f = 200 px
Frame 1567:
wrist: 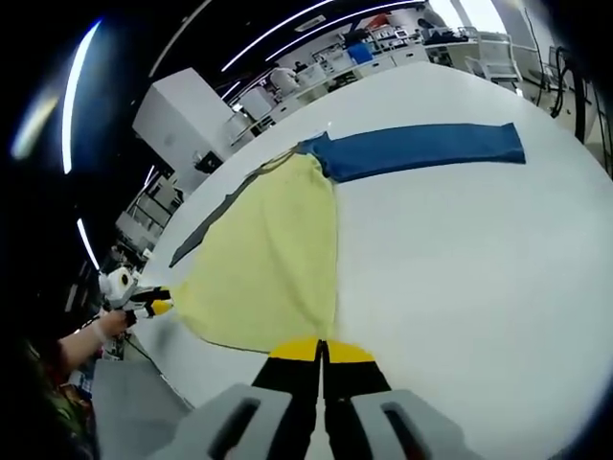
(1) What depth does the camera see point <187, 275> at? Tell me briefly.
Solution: The z-distance from the camera to point <187, 275> is 16.1 in.
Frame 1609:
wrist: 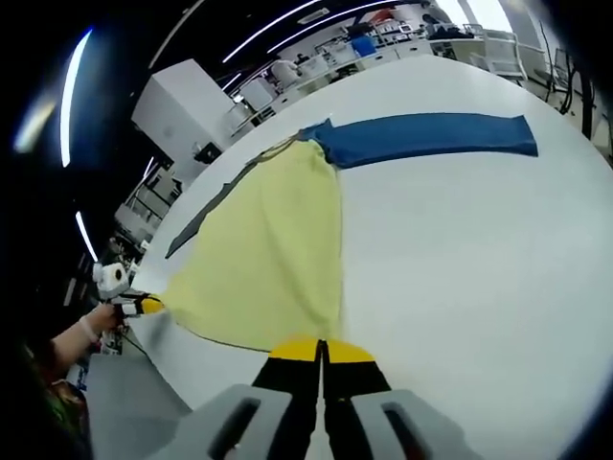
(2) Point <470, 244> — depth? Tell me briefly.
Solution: Point <470, 244> has a depth from the camera of 4.3 in.
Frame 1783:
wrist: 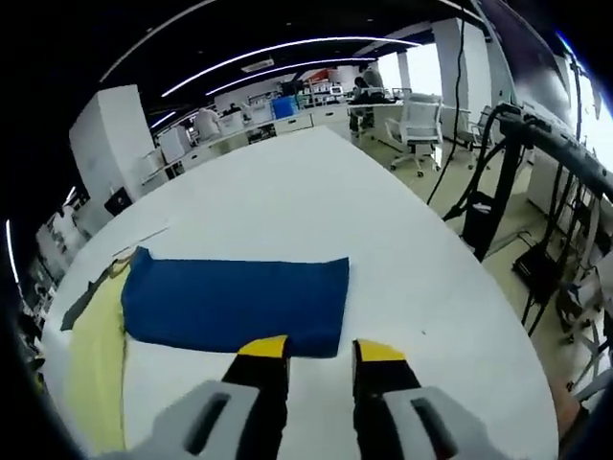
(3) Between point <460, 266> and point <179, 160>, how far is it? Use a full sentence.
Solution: Taking depth into account, point <179, 160> and point <460, 266> are 102.6 in apart.
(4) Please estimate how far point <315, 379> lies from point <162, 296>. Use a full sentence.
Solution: A straight line from point <315, 379> to point <162, 296> would be 8.4 in long.
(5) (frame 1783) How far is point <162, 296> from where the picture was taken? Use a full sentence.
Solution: From where the picture was taken, point <162, 296> is about 7.6 in away.
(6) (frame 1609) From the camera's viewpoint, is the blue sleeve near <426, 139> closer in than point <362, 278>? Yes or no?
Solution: no
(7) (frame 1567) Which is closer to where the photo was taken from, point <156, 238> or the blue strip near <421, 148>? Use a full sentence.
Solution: Of point <156, 238> and the blue strip near <421, 148>, the shallower in depth is the blue strip near <421, 148>.
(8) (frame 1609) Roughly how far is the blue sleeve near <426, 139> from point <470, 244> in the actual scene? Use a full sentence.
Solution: The distance separating the blue sleeve near <426, 139> and point <470, 244> is roughly 5.8 in.
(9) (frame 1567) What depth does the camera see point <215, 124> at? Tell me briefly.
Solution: Measured from the camera, point <215, 124> is 94.6 in away.
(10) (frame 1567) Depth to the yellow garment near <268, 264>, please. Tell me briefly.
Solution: The yellow garment near <268, 264> sits 9.5 in from the camera.
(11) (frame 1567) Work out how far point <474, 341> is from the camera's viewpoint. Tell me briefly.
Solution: The depth of point <474, 341> is 3.4 in.
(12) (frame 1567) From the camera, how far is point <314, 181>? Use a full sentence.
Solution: From where the picture was taken, point <314, 181> is about 10.9 in away.
